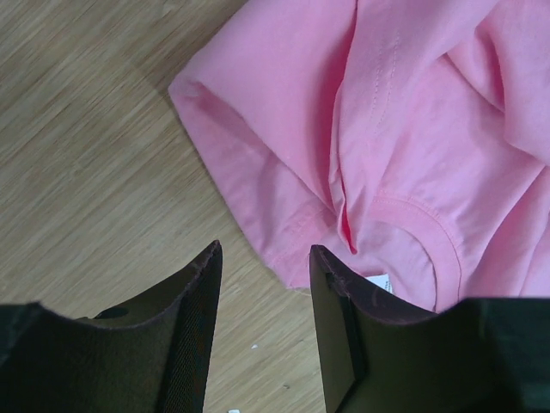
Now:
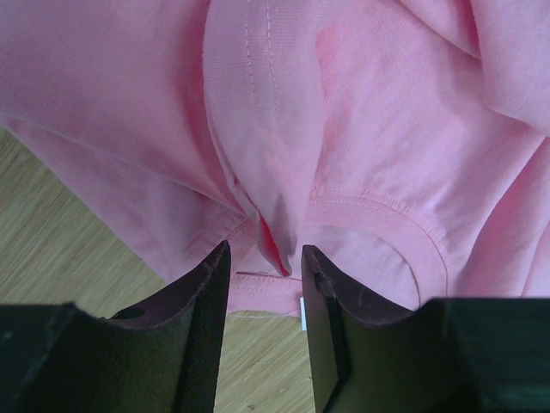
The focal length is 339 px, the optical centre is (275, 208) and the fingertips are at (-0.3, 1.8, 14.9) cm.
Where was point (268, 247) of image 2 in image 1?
[344, 229]
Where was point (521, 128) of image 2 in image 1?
[525, 161]
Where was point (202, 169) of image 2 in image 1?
[310, 162]
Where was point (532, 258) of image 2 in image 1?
[529, 264]
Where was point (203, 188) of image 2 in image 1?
[305, 178]
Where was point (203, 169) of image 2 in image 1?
[310, 162]
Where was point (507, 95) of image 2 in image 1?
[521, 134]
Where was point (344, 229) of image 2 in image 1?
[391, 226]
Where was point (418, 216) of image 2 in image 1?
[445, 223]
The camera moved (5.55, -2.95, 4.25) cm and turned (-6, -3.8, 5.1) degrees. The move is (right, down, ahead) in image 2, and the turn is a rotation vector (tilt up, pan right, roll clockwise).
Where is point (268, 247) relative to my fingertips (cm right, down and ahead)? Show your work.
Match in image 1: (344, 229)
Lens distortion: small
Without the rotation = (344, 229) rotated by (6, 3.8, -5.1) degrees = (368, 186)
Shift in x = 368 - 268 = 100 px
Pixels from centre = 368 - 275 = 93 px
Depth = (focal length · move right - pixels from centre · move ahead) / shift = (339 · 5.55 - 93 · 4.25) / 100 = (1881.45 - 395.25) / 100 = 1486.2 / 100 = 14.9 cm
Right of the camera = (x - centre x) · depth / focal length = (268 - 275) · 14.9 / 339 = -0.3 cm
Down from the camera = (y - centre y) · depth / focal length = (247 - 208) · 14.9 / 339 = 1.7 cm
From the fingertips = (right, down, depth) - fingertips = (-0.3, 1.7, 14.9) - (-0.3, 1.8, 14.9) = (0.0, -0.1, 0.0) cm
Between the fingers? yes
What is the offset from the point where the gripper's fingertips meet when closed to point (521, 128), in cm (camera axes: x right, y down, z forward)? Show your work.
Match in image 1: (525, 161)
Lens distortion: small
Without the rotation = (525, 161) rotated by (6, 3.8, -5.1) degrees = (561, 95)
Shift in x = 561 - 521 = 40 px
Pixels from centre = 561 - 275 = 286 px
Depth = (focal length · move right - pixels from centre · move ahead) / shift = (339 · 5.55 - 286 · 4.25) / 40 = (1881.45 - 1215.5) / 40 = 665.95 / 40 = 16.6 cm
Right of the camera = (x - centre x) · depth / focal length = (521 - 275) · 16.6 / 339 = 12.0 cm
Down from the camera = (y - centre y) · depth / focal length = (128 - 208) · 16.6 / 339 = -3.9 cm
From the fingertips = (right, down, depth) - fingertips = (12.0, -3.9, 16.6) - (-0.3, 1.8, 14.9) = (12.3, -5.7, 1.7) cm
Between the fingers? no
